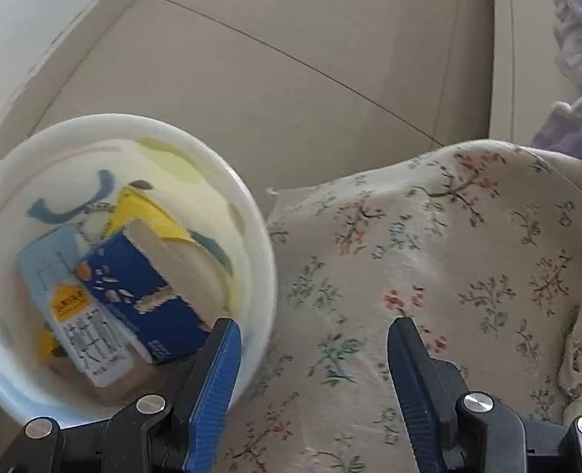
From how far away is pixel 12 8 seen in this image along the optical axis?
29.0 centimetres

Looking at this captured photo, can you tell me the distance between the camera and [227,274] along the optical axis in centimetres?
24.6

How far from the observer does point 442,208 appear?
0.811 feet

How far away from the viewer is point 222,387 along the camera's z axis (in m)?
0.097

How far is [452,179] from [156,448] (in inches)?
9.54

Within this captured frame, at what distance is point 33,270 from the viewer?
22.3cm

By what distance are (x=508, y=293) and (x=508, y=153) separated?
4.03 inches

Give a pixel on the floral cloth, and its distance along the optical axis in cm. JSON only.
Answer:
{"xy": [488, 257], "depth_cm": 25.3}

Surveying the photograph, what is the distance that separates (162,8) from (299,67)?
0.265 meters

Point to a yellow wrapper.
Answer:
(148,212)

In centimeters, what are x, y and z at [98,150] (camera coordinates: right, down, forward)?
(-12.4, -5.4, 22.6)

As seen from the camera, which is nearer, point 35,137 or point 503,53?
point 35,137

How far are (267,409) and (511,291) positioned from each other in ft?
0.630

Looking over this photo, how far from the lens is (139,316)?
23.7 centimetres

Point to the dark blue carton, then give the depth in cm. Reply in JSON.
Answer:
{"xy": [136, 302], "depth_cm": 23.1}

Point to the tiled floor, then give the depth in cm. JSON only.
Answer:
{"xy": [302, 52], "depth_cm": 64.0}

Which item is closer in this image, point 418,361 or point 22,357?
point 418,361

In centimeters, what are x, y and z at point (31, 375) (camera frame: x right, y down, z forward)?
(-16.5, 8.7, 19.8)

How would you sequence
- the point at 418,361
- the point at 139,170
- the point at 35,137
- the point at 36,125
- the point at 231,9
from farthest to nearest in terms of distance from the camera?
1. the point at 231,9
2. the point at 36,125
3. the point at 139,170
4. the point at 35,137
5. the point at 418,361

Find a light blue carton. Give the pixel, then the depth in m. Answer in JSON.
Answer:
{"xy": [78, 321], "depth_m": 0.233}

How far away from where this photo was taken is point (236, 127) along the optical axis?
22.72 inches

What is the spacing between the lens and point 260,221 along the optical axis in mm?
217

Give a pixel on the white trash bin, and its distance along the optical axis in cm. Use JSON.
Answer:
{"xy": [257, 244], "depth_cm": 21.6}
